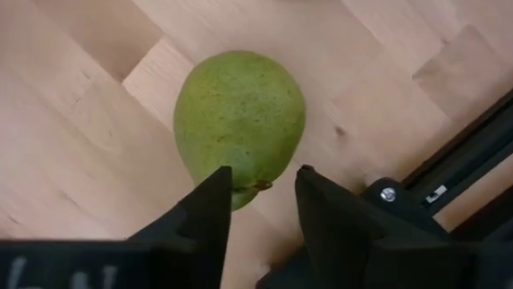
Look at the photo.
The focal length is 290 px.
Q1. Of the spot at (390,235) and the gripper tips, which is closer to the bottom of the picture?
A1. the spot at (390,235)

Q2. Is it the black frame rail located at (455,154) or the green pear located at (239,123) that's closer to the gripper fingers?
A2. the green pear

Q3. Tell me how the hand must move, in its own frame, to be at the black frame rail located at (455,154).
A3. right by 12.7 cm, then down by 2.4 cm, then forward by 6.9 cm

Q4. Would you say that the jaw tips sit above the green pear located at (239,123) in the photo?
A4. no

